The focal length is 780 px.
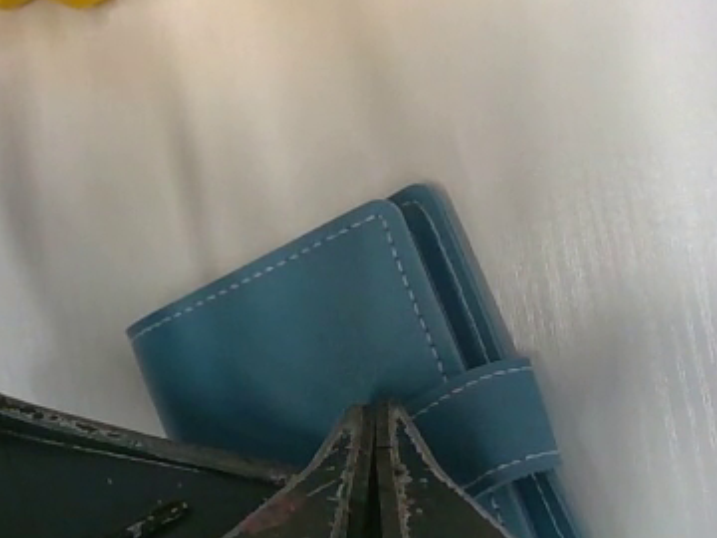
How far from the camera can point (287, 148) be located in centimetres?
17.1

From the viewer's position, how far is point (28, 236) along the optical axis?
20.6 centimetres

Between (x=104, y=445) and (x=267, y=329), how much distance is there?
0.124ft

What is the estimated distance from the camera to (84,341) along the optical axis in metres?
0.198

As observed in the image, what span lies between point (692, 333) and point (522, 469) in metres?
0.039

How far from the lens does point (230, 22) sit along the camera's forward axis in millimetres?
177

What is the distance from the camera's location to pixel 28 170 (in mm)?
205

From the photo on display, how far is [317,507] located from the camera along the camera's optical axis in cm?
9.3

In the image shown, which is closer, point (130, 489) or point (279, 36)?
point (130, 489)

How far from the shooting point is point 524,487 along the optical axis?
0.144m

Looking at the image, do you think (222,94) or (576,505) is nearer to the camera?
(576,505)

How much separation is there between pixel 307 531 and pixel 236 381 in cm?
7.6

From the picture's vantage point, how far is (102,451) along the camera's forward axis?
0.453 ft

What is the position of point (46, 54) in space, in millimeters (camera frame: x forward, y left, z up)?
(201, 77, 53)

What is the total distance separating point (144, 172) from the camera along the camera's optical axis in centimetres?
18.9

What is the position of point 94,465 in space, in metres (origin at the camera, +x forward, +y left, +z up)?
(0.137, 0.046, -0.035)

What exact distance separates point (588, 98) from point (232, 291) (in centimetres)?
7.8

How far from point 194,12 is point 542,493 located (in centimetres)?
12.9

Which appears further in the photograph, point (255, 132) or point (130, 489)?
point (255, 132)

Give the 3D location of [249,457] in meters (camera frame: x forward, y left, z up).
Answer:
(0.145, 0.020, -0.035)

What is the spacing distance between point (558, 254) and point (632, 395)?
30 millimetres
